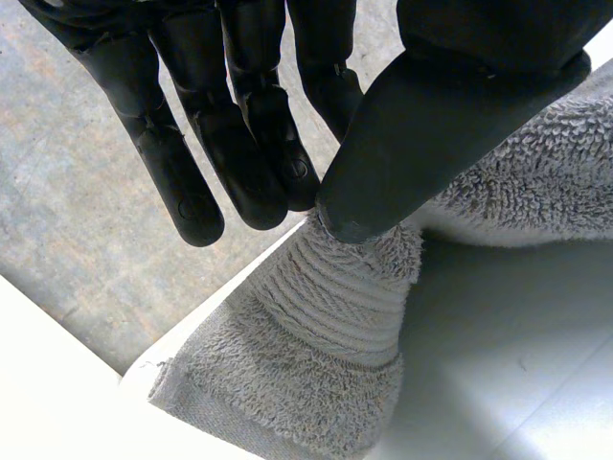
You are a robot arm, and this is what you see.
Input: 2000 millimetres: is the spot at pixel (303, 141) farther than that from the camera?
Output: No
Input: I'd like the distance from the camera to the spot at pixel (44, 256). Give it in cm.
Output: 60 centimetres
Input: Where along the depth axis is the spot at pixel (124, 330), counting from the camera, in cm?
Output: 66 centimetres
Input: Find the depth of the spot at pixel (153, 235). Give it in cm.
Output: 64 centimetres
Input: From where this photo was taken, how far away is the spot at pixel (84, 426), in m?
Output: 0.50 metres
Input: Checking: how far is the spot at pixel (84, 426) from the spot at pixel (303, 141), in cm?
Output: 55 centimetres
